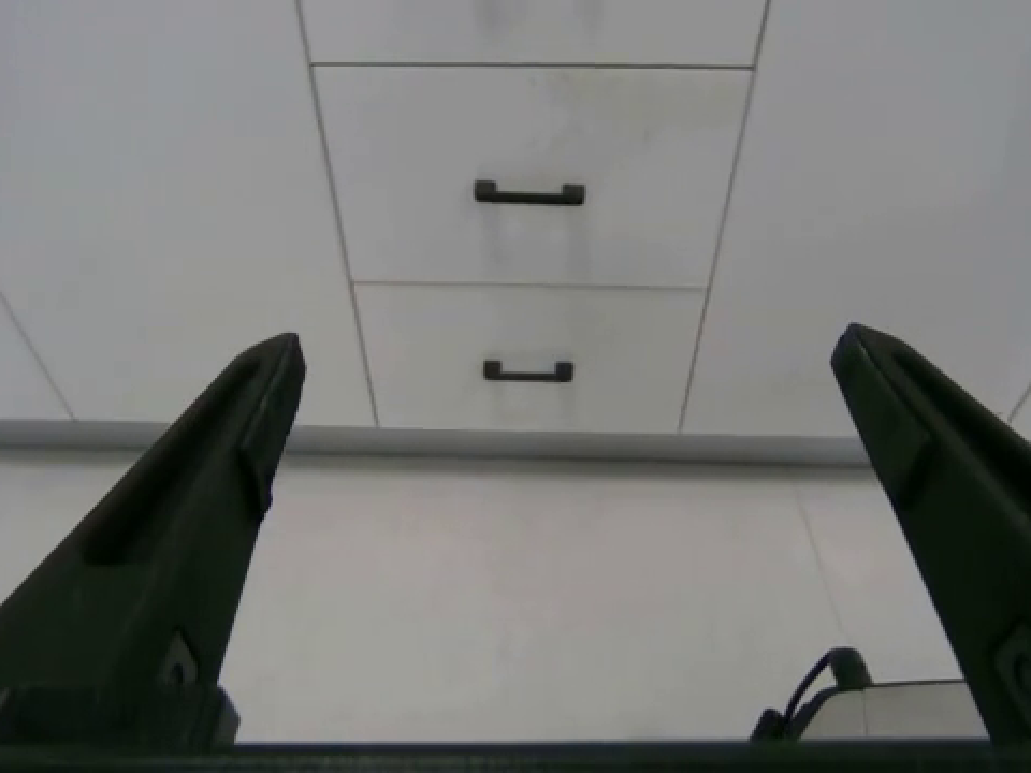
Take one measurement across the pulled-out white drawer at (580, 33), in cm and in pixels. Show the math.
Actual size ≈ 36.8 cm
Edges: (308, 33), (757, 33)
Apparent size = 757 - 308 = 449 px
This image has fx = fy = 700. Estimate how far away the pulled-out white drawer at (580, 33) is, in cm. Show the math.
Depth = focal length * actual size / apparent size = 700 * 36.8 / 449 = 57.4 cm
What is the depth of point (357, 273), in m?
0.715
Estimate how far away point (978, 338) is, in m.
0.757
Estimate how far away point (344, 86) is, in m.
0.599
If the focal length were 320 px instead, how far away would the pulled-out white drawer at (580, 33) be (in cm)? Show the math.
Depth = focal length * actual size / apparent size = 320 * 36.8 / 449 = 26.2 cm
